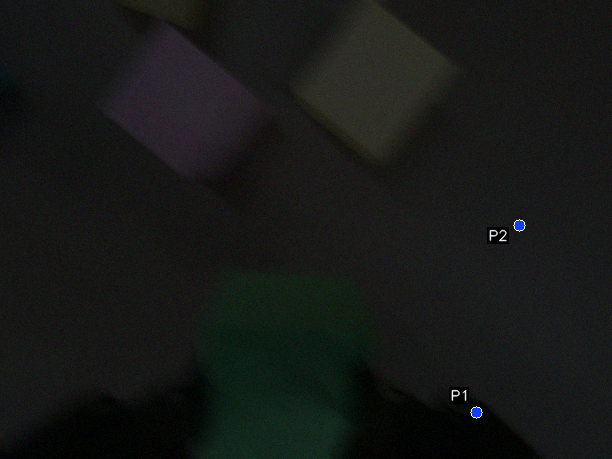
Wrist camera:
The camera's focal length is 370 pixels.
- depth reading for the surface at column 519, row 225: 26cm
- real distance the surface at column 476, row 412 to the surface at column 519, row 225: 19cm
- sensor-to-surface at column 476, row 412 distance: 10cm
